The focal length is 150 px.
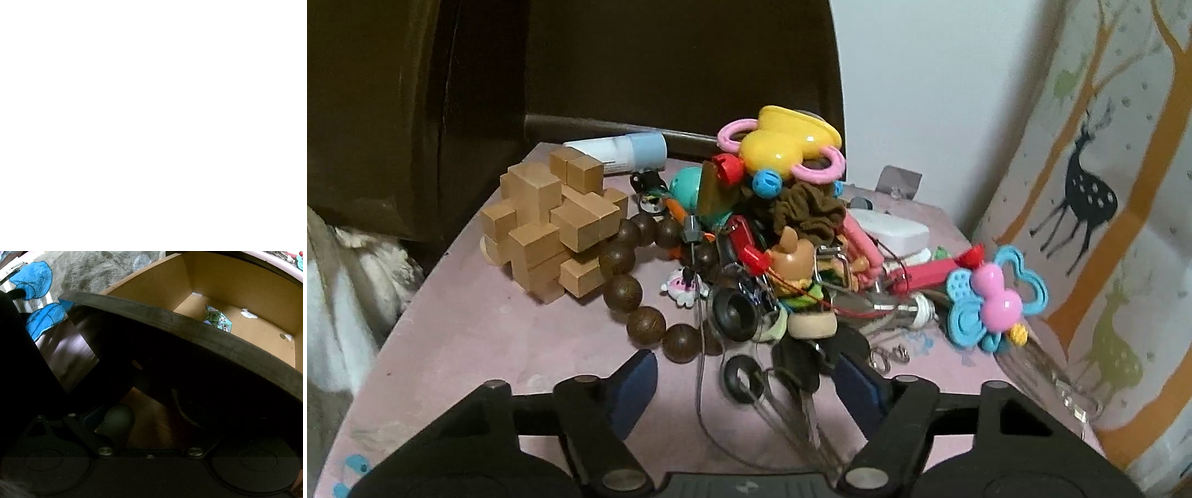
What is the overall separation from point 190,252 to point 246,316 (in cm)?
22.0

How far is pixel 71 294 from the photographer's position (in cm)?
14.7

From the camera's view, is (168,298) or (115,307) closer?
(115,307)

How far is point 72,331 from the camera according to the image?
0.273 meters

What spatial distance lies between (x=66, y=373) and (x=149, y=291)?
23.9 centimetres

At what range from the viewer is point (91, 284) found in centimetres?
25.3

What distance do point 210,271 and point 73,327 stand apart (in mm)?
355

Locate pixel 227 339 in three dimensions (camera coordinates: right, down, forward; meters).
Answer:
(0.044, -0.020, 0.078)

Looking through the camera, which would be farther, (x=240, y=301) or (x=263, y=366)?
(x=240, y=301)

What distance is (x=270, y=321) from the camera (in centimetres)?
30.5

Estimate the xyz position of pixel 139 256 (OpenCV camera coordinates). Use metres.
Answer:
(-0.030, -0.304, 0.310)

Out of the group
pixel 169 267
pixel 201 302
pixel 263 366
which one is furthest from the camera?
pixel 201 302

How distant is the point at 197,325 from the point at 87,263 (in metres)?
0.290

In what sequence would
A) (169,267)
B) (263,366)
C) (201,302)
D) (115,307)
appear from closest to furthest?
1. (263,366)
2. (115,307)
3. (169,267)
4. (201,302)

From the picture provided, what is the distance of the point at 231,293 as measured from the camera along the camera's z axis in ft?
1.071

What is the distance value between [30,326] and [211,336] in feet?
0.966

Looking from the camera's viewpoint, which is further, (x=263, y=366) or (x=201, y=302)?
(x=201, y=302)

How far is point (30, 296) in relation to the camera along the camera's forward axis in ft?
0.600

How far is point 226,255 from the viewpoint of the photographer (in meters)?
0.236

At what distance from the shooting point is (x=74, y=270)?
217mm

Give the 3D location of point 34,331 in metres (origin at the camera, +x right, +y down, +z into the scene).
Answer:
(-0.215, -0.078, 0.213)

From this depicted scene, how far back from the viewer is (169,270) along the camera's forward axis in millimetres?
269

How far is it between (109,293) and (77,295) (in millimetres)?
62
